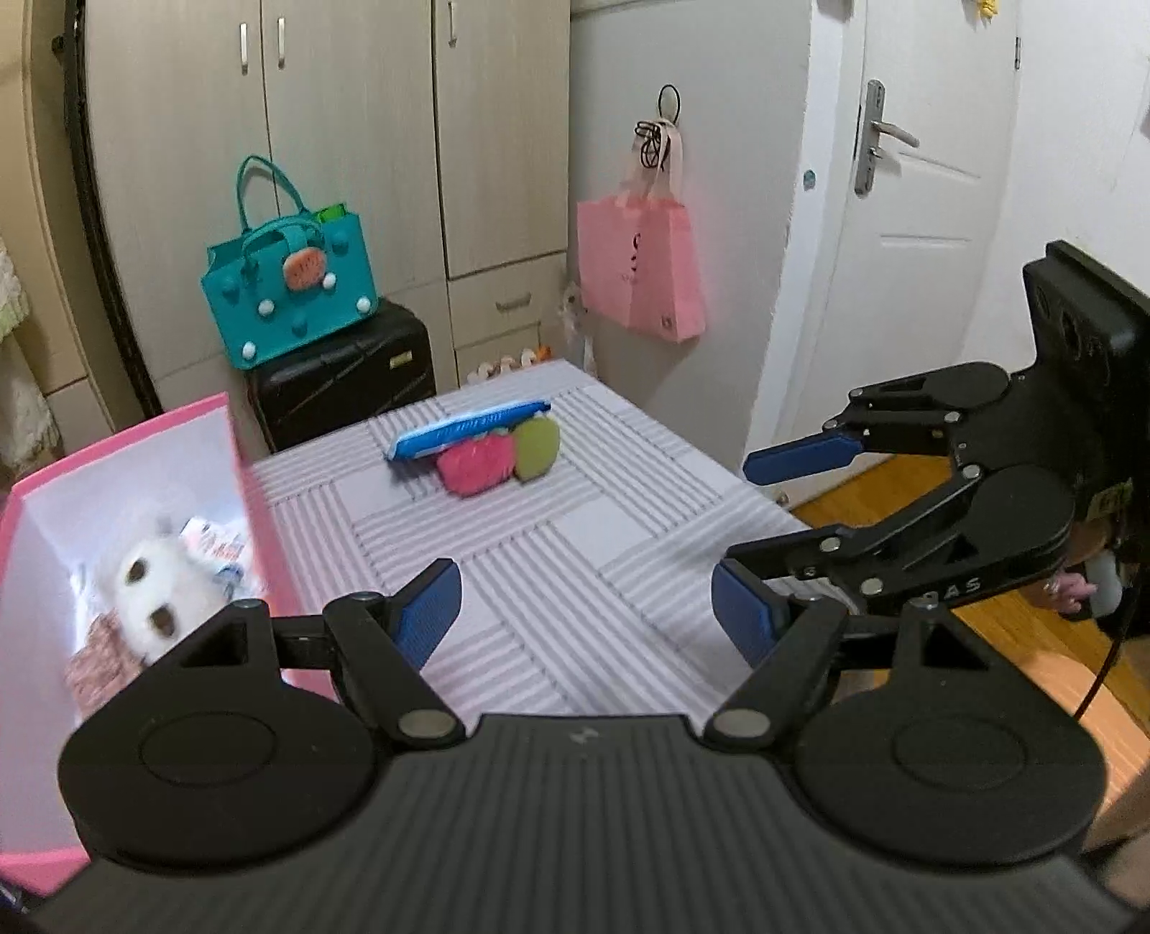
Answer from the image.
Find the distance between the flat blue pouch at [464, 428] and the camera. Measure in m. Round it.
0.40 meters

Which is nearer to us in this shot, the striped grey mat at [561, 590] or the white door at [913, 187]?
The striped grey mat

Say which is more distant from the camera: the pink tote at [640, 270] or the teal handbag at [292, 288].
The pink tote

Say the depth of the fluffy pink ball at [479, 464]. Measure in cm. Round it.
40 centimeters

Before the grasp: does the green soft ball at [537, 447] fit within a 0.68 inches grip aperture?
No

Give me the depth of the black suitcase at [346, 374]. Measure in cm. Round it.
89 centimeters

